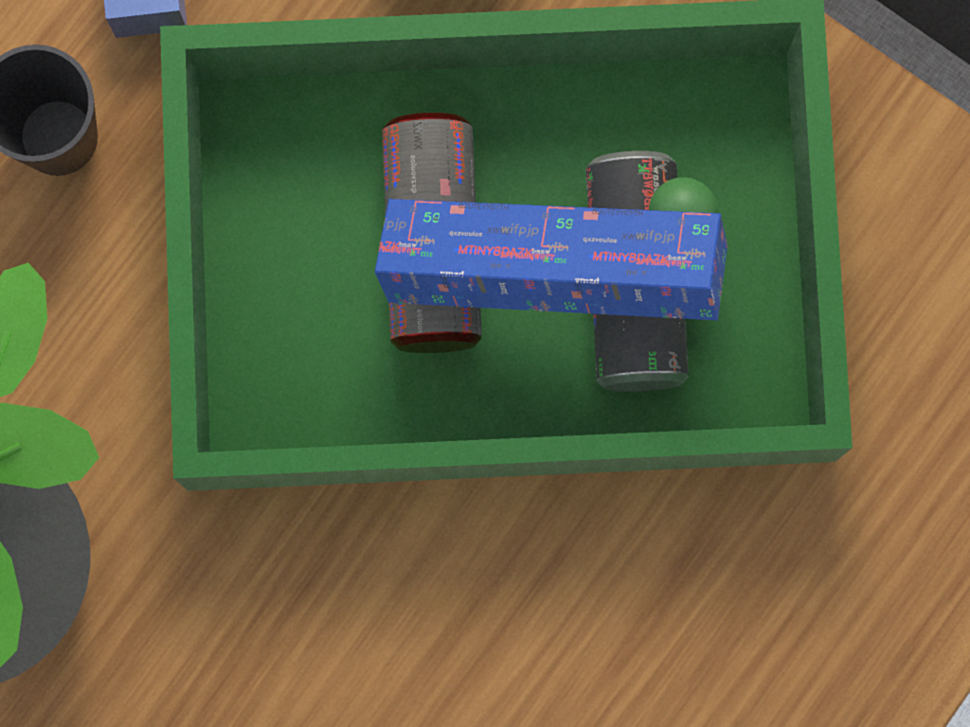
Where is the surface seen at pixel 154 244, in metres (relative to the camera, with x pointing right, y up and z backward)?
(-0.196, 0.071, -1.597)

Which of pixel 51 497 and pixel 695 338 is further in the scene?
pixel 695 338

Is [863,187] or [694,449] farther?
[863,187]

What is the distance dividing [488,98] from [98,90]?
23.4 centimetres

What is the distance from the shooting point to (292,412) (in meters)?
1.580

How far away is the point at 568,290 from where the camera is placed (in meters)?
1.477

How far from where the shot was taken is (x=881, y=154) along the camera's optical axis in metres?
1.604

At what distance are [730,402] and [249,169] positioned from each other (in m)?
0.317

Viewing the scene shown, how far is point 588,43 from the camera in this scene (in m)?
1.564

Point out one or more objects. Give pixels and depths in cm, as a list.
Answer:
- box (553,258): 147.6 cm

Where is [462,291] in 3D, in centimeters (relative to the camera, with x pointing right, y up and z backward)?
(-1.2, 4.0, -149.8)

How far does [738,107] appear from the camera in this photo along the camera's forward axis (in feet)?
5.267

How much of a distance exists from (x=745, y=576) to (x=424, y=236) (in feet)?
0.913

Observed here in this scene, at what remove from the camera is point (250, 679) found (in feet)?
5.121

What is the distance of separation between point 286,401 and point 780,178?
1.054ft

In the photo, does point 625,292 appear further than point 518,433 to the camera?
No

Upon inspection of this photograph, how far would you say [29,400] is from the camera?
158.4cm

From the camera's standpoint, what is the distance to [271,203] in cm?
159.7
